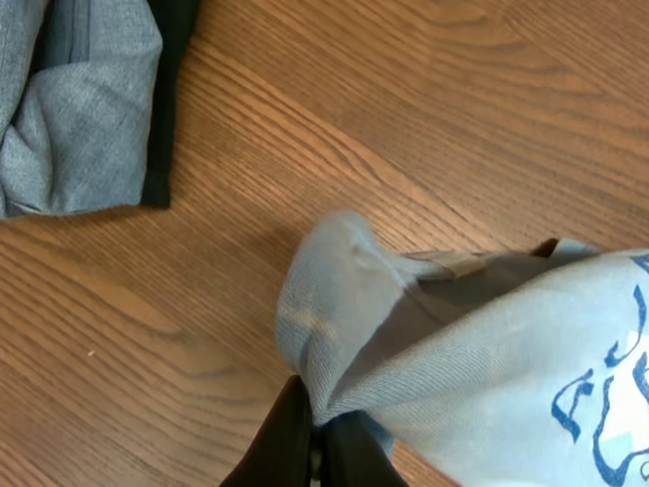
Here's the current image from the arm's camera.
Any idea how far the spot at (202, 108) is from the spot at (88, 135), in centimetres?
Somewhere around 10.5 centimetres.
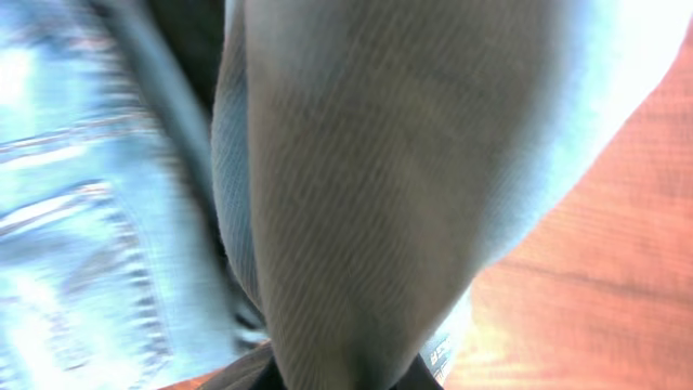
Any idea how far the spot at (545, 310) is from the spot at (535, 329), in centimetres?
Somewhere around 2.0 centimetres.
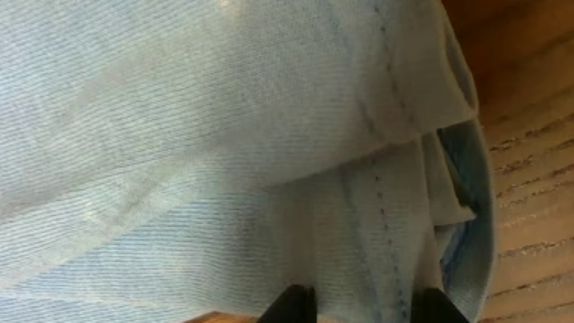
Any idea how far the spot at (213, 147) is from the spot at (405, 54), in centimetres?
Somewhere around 4.1 centimetres.
